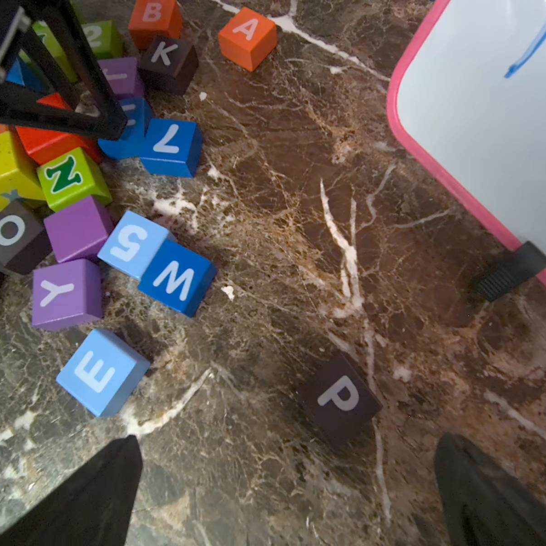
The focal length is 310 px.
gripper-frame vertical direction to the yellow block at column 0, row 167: up
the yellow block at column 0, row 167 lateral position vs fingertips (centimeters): left by 15.8
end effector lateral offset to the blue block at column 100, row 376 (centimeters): left by 9.0
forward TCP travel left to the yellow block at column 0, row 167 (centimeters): 11.4
